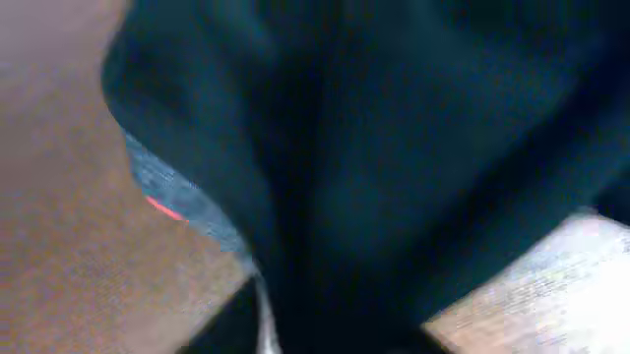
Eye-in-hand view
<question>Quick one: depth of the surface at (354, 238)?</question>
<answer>The depth is 4.4 in.</answer>
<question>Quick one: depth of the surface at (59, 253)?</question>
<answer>The depth is 6.1 in.</answer>
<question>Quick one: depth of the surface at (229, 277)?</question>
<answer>The depth is 5.6 in.</answer>
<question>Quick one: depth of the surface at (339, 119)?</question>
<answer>The depth is 4.8 in.</answer>
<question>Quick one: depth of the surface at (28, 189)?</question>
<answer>The depth is 6.2 in.</answer>
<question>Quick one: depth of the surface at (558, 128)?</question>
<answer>The depth is 4.4 in.</answer>
